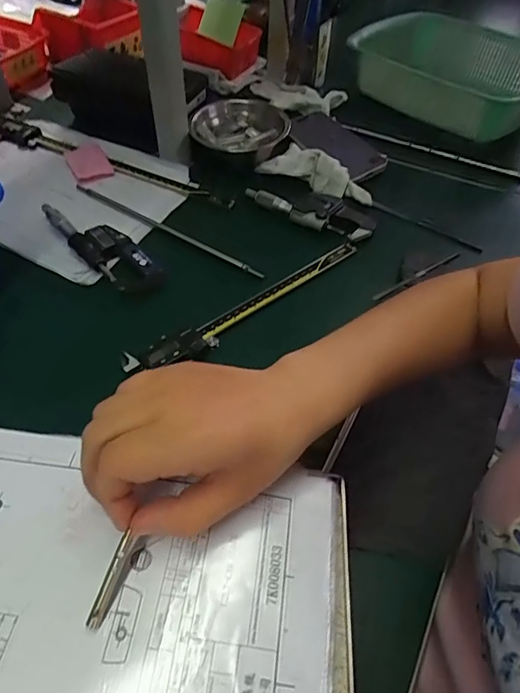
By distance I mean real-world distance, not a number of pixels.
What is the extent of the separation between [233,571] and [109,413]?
102mm

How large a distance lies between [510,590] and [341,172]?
19.09 inches

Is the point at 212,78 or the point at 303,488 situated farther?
the point at 212,78

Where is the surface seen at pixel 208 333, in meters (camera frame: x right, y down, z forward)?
(-0.049, -0.012, 0.468)

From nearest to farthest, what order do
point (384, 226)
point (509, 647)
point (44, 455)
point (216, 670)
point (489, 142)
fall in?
point (216, 670) → point (509, 647) → point (44, 455) → point (384, 226) → point (489, 142)

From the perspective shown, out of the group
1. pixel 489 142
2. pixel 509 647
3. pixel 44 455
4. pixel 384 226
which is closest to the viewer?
pixel 509 647

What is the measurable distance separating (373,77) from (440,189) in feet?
0.681

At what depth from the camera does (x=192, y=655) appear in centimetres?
22.7

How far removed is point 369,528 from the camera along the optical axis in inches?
14.43

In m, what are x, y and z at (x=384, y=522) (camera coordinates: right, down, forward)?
(0.094, 0.132, 0.369)

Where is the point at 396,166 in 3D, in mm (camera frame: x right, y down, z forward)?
(178, -235, 643)

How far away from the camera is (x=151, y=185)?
2.001 ft

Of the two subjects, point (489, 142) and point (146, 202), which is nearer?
point (146, 202)

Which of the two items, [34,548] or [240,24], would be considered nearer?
[34,548]

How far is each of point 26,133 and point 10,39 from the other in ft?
0.748

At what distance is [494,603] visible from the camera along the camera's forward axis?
0.859 ft

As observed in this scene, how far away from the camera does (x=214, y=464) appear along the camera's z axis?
0.231 m

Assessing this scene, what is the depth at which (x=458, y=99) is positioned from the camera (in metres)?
0.685

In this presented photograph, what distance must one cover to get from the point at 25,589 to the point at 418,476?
28.2cm

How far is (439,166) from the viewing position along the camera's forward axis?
0.643 m

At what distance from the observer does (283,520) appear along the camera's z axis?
0.267 meters

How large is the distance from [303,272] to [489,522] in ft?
1.050

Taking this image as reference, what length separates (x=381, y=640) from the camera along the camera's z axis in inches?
13.31
